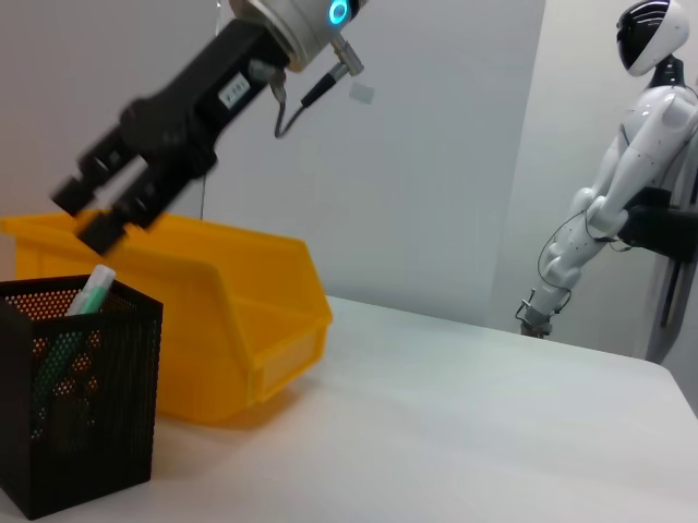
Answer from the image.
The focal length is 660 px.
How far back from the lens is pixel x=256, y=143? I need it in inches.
Approximately 34.1 in
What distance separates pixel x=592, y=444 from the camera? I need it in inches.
Approximately 20.7 in
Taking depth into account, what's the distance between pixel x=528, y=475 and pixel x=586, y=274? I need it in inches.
Approximately 81.8 in
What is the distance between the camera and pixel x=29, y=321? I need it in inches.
Approximately 12.6 in
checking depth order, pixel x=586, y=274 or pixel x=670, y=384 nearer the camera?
Pixel x=670, y=384
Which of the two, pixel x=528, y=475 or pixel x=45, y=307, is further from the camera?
Pixel x=528, y=475
